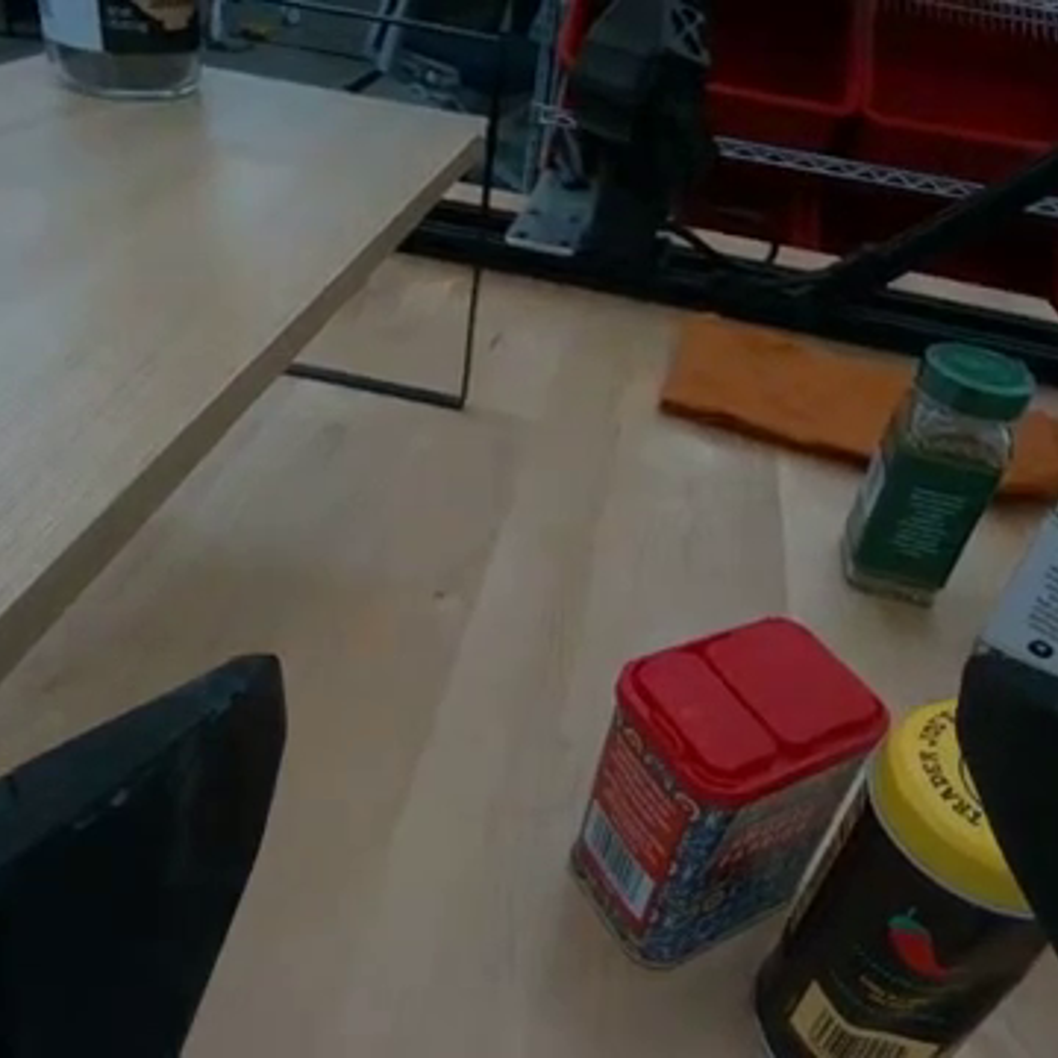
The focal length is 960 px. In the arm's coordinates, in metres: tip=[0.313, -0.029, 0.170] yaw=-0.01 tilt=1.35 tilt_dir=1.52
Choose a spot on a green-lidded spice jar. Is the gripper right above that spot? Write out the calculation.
Green-lidded spice jar: at (936, 471)
Going straight down, the gripper lands: below the picture
Gap right in the picture ≈ 0.165 m
Gap up in the picture ≈ 0.258 m
Picture right, in the arm's axes = (cos(yaw), sin(yaw)) = (cos(-0.01), sin(-0.01)) = (1.000, -0.010)
Picture up, in the arm's axes = (-sin(yaw), cos(yaw)) = (0.010, 1.000)
Move = gap right · picture right + gap up · picture up = 0.165 · (1.000, -0.010) + 0.258 · (0.010, 1.000) = (0.168, 0.256) m
Goal = tip + move = (0.313, -0.029) + (0.168, 0.256) = (0.481, 0.227) m
Distance to move = √(0.168² + 0.256²) = 0.306 m
Lined up (within 0.02 m)? 0.306 ≥ 0.02, so no
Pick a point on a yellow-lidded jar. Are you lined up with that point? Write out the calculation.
Yellow-lidded jar: at (909, 944)
Going straight down, the gripper lands: below the picture
Gap right in the picture ≈ 0.088 m
Gap up in the picture ≈ 0.043 m
Picture right, in the arm's axes = (cos(yaw), sin(yaw)) = (cos(-0.01), sin(-0.01)) = (1.000, -0.010)
Picture up, in the arm's axes = (-sin(yaw), cos(yaw)) = (0.010, 1.000)
Move = gap right · picture right + gap up · picture up = 0.088 · (1.000, -0.010) + 0.043 · (0.010, 1.000) = (0.088, 0.042) m
Goal = tip + move = (0.313, -0.029) + (0.088, 0.042) = (0.401, 0.013) m
Distance to move = √(0.088² + 0.042²) = 0.098 m
Lined up (within 0.02 m)? 0.098 ≥ 0.02, so no
